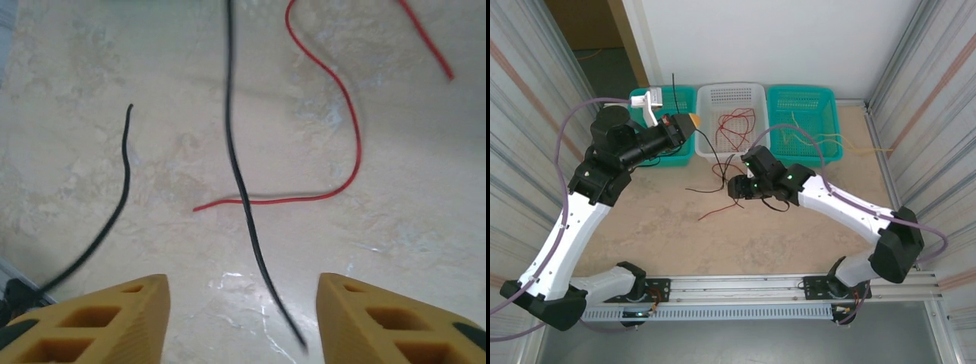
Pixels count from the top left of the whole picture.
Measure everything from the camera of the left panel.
please estimate depth for the spot at (101, 103)
Options: 37.7 cm | 134.6 cm | 71.2 cm | 254.6 cm
-> 37.7 cm
How much distance separates the camera from the spot at (381, 278)?
Options: 22.6 cm | 12.2 cm
-> 22.6 cm
Pick the farther one: the spot at (330, 43) or the spot at (151, 289).
Options: the spot at (330, 43) | the spot at (151, 289)
-> the spot at (330, 43)
